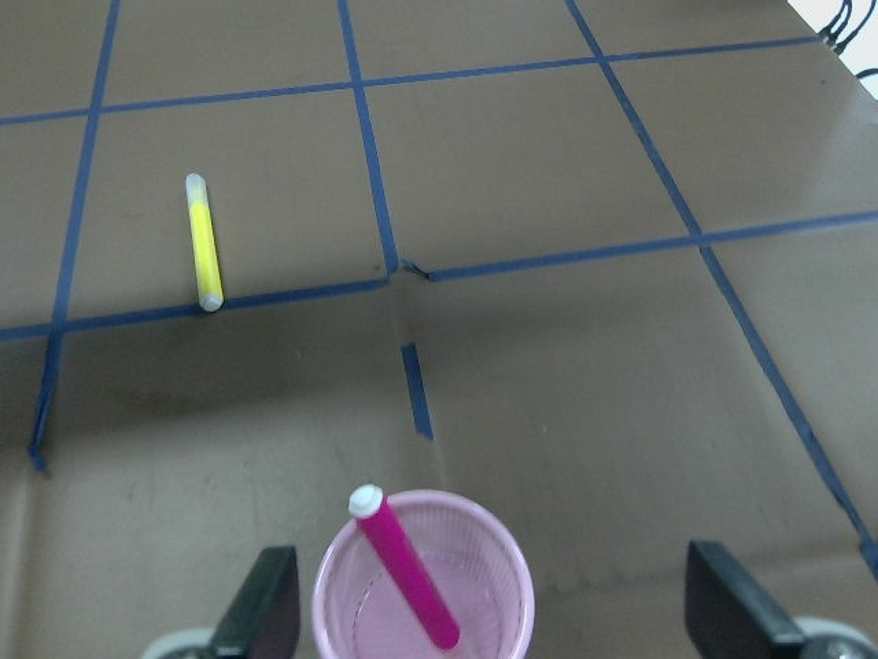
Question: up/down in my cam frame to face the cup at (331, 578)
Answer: Shift down.

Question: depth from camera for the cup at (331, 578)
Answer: The depth is 0.261 m.

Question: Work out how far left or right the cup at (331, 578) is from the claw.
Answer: 0.058 m left, approximately.

